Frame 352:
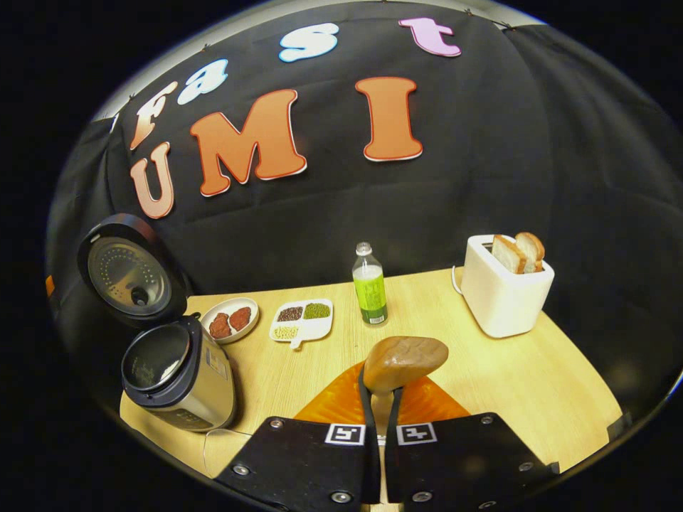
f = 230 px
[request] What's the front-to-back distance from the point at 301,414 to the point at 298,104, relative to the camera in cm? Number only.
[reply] 40.8
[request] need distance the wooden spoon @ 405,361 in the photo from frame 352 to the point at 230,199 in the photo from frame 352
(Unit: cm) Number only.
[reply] 72.7
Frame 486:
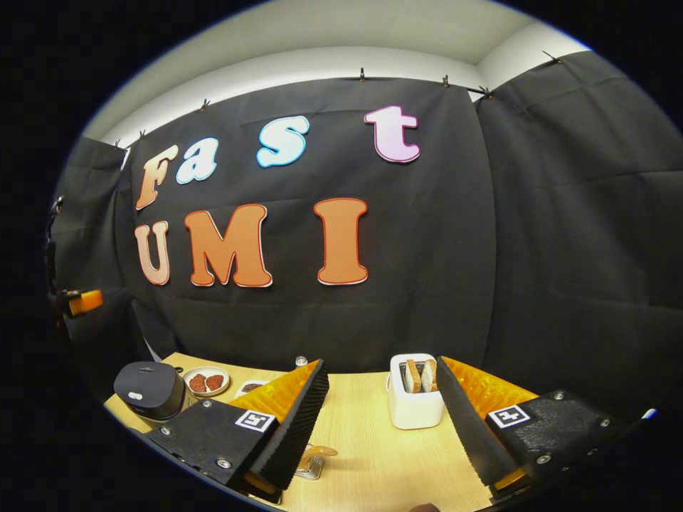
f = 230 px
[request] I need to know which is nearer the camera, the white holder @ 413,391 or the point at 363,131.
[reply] white holder @ 413,391
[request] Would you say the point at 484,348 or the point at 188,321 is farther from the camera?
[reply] point at 188,321
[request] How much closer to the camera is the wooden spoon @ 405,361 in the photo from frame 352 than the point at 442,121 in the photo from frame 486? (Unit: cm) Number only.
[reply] 57.4
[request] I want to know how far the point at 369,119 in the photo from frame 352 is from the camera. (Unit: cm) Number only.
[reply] 49.6
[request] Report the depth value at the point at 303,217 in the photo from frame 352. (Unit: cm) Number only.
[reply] 64.8
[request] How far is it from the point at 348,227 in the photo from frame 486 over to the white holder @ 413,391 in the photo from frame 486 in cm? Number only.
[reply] 54.7
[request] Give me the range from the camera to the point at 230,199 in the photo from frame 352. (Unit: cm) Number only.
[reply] 64.3
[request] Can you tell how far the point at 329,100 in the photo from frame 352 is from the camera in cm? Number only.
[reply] 47.9
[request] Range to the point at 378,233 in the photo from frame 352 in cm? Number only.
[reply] 64.3
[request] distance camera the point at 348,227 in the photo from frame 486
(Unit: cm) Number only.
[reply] 70.0
